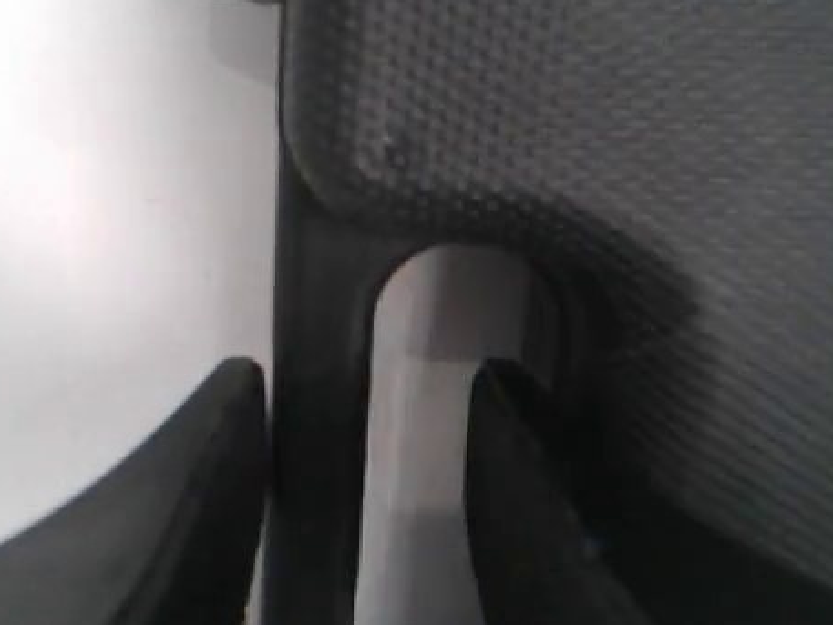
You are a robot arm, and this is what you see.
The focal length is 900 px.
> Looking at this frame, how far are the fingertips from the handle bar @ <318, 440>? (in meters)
approximately 0.011 m
